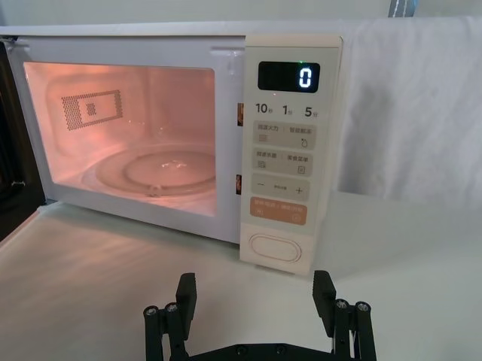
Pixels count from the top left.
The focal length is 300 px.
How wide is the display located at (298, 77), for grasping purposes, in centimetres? 2.3 centimeters.
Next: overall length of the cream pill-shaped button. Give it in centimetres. 5.8 centimeters.
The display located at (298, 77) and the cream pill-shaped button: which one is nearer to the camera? The display.
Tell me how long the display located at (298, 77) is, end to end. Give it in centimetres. 5.2 centimeters.
